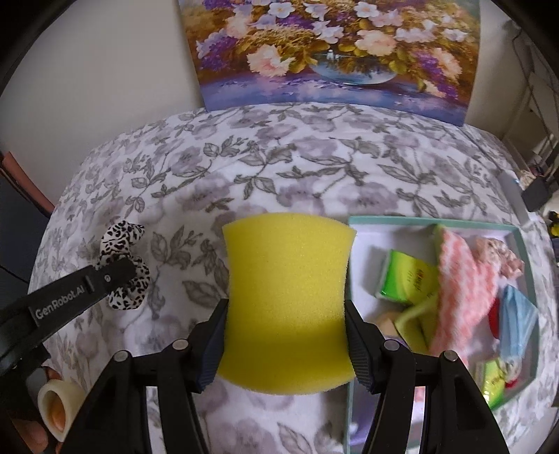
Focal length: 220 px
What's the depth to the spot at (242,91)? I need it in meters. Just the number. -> 0.340
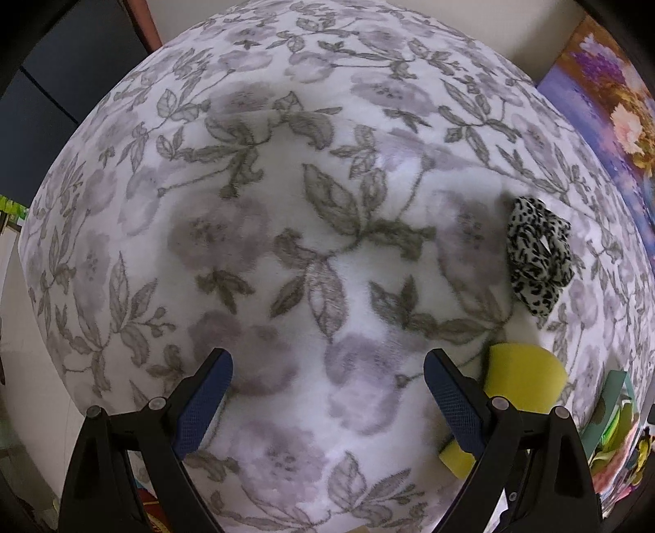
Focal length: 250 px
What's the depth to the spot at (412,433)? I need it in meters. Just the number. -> 0.129
